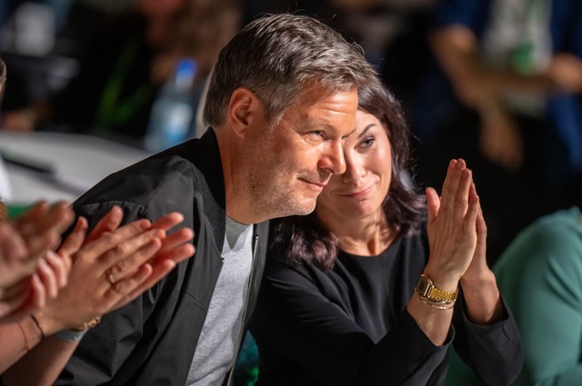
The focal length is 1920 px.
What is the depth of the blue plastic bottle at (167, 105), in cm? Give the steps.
Endpoints: (186, 57), (161, 151)
Actual size ≈ 37.5 cm
Size in the image = √((186 − 161)² + (151 − 57)²) = 97 px
Distance from the camera = focal length × actual size / size in the image = 1920 × 37.5 / 97 = 742.3 cm
